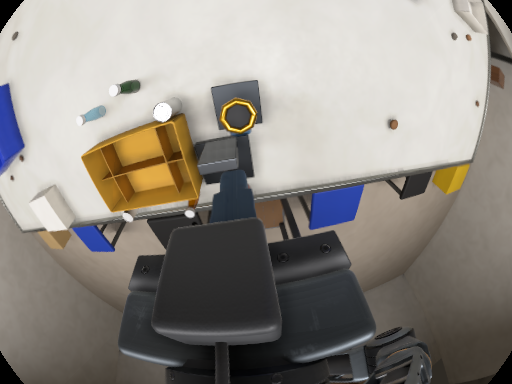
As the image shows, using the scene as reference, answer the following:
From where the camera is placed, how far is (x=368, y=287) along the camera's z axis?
13.716 feet

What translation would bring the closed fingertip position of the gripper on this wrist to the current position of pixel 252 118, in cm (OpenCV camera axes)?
(1.0, -14.8, 20.4)

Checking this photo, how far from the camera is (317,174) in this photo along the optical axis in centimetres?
70.5

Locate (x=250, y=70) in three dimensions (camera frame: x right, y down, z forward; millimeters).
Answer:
(-16, -364, 460)

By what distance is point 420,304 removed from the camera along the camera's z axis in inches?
129.77

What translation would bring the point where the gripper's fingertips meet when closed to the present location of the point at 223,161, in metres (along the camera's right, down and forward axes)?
(-0.060, -0.066, 0.269)

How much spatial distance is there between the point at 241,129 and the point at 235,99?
67 millimetres

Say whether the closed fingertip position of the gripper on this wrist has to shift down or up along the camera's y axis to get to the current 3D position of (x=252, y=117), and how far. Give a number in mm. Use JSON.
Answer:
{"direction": "up", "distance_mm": 150}

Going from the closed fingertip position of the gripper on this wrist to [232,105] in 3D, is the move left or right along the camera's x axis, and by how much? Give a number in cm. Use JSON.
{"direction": "left", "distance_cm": 3.0}

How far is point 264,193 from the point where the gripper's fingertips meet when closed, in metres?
0.58

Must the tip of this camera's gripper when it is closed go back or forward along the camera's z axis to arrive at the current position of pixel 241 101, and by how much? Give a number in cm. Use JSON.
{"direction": "forward", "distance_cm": 18.0}

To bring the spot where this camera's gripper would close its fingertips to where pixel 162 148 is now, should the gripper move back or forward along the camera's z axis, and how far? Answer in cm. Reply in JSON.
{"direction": "forward", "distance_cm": 33.8}

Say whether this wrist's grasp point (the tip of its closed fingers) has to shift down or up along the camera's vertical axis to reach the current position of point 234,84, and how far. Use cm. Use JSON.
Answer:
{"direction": "up", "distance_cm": 30.5}

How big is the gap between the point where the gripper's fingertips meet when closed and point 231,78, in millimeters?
461

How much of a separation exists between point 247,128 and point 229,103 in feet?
0.22

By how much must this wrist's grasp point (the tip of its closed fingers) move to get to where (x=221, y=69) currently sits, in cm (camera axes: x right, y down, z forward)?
(-8.5, -35.8, 29.2)

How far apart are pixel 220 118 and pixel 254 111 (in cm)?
7.3

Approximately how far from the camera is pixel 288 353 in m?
0.04

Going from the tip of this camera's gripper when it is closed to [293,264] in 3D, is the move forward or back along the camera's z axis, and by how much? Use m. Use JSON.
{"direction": "back", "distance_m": 0.093}

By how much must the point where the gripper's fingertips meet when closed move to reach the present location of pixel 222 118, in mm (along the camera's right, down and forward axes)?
(-52, -147, 197)
